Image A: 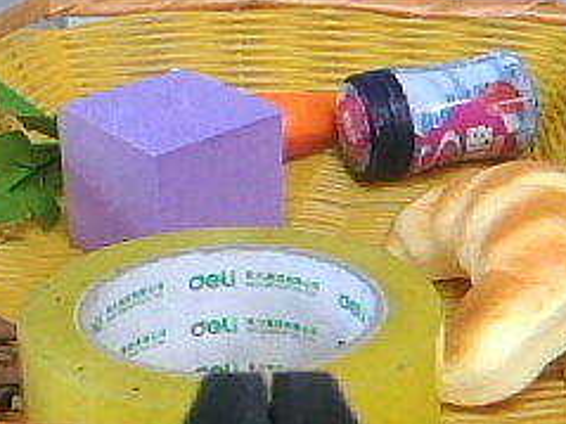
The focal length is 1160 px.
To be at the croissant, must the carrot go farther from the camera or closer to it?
closer
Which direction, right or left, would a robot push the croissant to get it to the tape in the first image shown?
left
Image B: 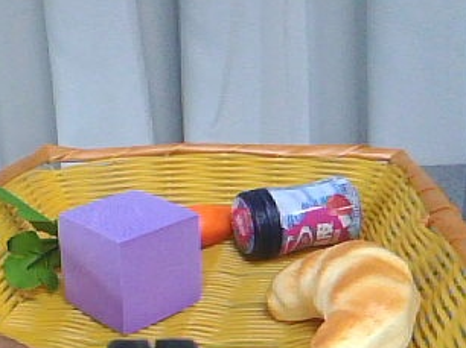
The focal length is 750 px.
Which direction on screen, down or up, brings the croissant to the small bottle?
up
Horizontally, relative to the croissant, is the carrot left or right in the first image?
left
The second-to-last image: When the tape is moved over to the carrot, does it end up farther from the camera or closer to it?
farther
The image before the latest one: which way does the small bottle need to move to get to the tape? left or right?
left
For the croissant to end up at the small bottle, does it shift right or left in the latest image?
left
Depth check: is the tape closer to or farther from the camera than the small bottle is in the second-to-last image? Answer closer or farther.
closer
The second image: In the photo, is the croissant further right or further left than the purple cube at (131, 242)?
right
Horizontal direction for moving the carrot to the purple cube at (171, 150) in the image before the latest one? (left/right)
left
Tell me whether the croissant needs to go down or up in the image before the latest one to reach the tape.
down
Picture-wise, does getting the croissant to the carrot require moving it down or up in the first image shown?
up
